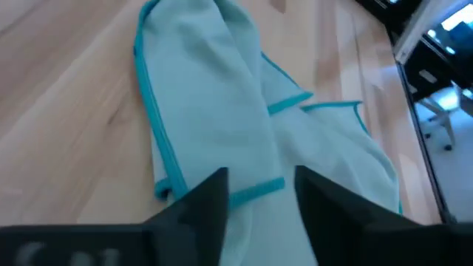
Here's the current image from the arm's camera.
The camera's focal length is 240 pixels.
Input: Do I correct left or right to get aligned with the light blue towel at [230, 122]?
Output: Left
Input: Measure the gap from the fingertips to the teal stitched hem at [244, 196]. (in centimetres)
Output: About 1.5 cm
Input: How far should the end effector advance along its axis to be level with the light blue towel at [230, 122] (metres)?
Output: About 0.035 m
